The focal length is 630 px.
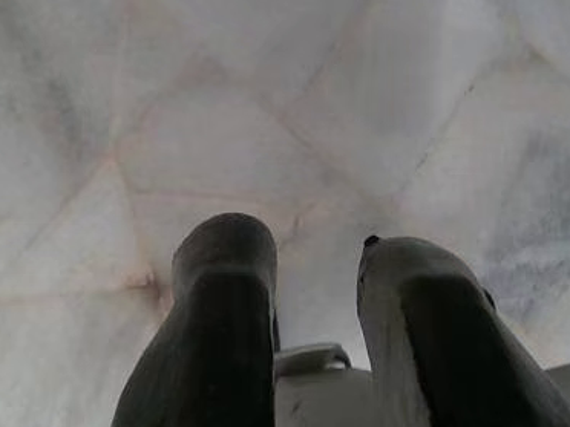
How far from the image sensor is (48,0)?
61.7cm

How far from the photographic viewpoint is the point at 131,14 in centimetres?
62.9

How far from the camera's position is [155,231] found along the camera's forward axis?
2.085ft

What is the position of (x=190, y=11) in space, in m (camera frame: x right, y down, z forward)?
(-0.100, -0.215, 0.639)

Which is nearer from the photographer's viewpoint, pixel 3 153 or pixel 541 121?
pixel 3 153

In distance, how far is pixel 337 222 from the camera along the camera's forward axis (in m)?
0.668

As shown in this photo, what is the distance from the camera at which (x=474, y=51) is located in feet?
2.273

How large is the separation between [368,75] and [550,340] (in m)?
0.363

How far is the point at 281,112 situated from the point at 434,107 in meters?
0.173

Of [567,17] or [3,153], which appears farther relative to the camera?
[567,17]

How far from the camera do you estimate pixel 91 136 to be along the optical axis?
624 mm

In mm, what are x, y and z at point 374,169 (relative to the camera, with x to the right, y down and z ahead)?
(97, -49, 674)

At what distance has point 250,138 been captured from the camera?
2.136 ft

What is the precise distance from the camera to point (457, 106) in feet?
2.263

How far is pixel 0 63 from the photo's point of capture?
0.610 meters

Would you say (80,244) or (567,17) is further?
(567,17)

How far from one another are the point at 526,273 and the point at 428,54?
0.270 metres

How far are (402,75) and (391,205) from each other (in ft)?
0.474

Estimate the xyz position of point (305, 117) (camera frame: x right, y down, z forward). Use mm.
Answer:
(22, -104, 661)

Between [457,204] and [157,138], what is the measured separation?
336 mm

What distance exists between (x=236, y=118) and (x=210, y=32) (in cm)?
9.6
